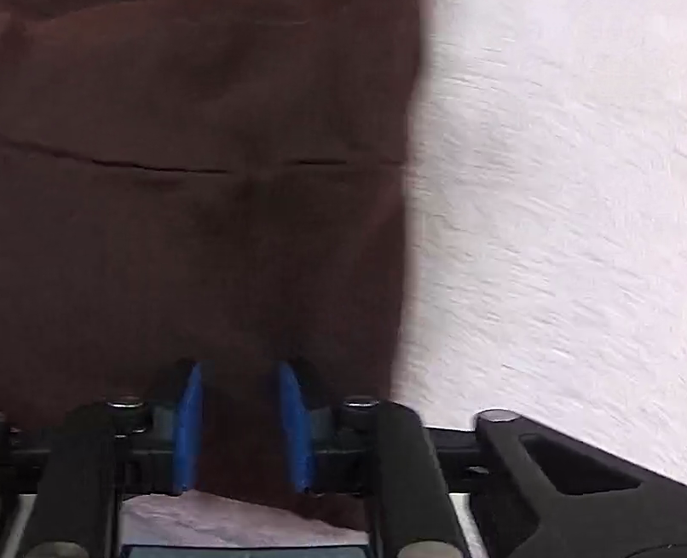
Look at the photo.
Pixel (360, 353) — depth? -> 15.0 cm
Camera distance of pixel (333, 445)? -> 10.0 cm
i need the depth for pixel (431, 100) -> 20.9 cm
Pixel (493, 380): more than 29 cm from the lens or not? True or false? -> false
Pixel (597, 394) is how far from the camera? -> 15.8 cm
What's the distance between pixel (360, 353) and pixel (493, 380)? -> 3.9 cm
